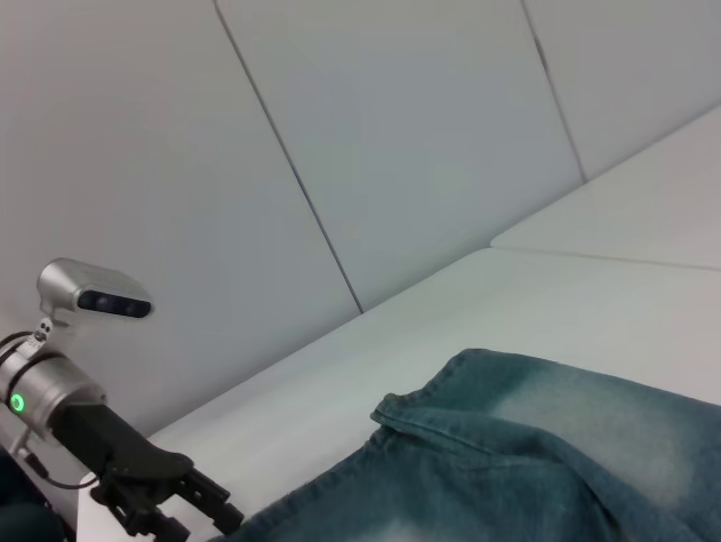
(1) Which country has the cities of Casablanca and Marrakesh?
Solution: Morocco
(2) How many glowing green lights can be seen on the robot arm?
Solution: There is one glowing green light.
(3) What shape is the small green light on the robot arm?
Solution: The green light is shaped like a ring.
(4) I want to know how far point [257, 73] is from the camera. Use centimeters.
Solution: 83.2
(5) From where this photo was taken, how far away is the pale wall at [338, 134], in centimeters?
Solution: 87.8
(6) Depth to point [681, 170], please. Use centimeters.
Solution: 87.8
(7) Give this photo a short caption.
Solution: Robot gripper beside crumpled denim
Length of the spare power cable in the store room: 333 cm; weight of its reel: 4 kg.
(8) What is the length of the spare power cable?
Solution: The spare power cable is 333 cm long.
